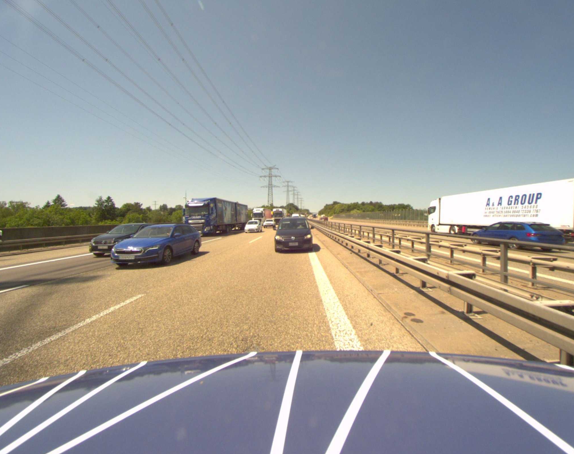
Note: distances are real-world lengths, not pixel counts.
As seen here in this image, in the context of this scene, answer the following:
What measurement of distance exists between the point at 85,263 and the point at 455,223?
28.0 metres

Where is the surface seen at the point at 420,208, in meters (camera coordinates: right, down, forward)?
(26.45, -3.62, 49.93)

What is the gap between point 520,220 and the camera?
1715 centimetres

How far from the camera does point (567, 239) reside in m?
9.98

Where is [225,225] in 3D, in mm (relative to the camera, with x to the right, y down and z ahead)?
(-7107, -205, 30532)

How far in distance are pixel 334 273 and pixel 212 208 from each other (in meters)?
20.0

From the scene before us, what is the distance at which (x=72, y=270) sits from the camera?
32.4 feet

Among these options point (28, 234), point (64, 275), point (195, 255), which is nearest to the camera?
point (64, 275)

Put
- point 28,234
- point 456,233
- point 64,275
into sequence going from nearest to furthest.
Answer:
point 64,275 → point 28,234 → point 456,233

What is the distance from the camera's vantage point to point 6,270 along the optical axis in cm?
1046

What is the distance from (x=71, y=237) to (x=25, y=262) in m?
8.46

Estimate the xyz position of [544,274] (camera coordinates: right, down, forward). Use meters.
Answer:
(4.67, 0.85, 4.48)

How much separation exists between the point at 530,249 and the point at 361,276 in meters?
10.7

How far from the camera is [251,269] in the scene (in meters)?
8.91

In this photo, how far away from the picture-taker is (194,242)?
39.3 ft

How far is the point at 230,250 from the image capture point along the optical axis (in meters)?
14.4

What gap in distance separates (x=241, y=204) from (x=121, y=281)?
3115cm

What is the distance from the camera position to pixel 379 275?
6.80 m

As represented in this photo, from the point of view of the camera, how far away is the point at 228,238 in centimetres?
2392

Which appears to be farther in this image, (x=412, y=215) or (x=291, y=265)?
(x=412, y=215)

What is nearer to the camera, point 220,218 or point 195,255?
point 195,255

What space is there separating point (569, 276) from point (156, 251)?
10.5m
